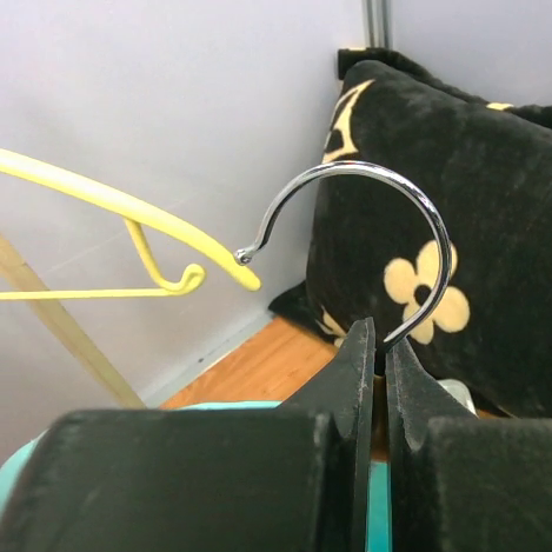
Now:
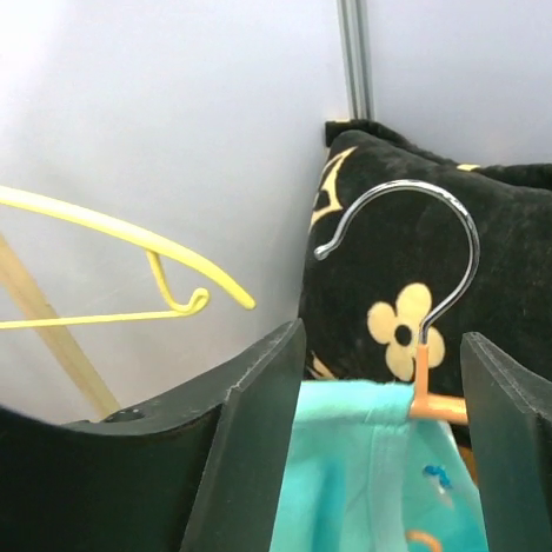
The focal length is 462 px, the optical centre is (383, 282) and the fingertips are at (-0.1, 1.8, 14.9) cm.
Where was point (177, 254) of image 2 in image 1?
[161, 224]
